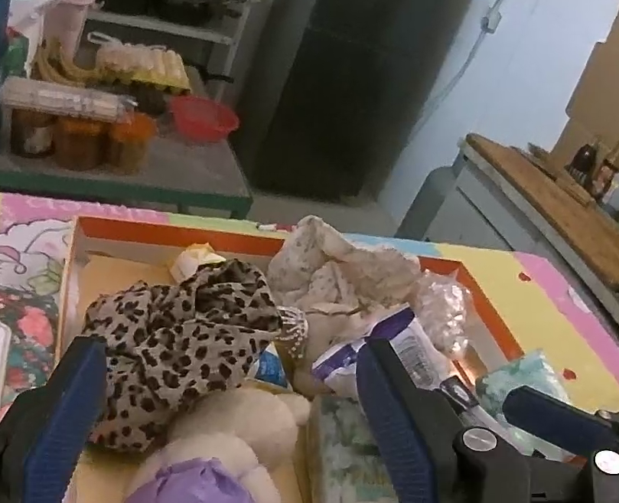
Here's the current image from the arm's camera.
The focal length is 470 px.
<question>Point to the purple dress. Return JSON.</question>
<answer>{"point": [202, 494]}</answer>
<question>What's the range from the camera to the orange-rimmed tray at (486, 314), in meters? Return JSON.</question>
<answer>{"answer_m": 0.352}</answer>
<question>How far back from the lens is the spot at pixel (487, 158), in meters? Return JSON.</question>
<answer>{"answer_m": 1.133}</answer>
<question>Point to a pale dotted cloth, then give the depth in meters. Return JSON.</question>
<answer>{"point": [343, 269], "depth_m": 0.289}</answer>
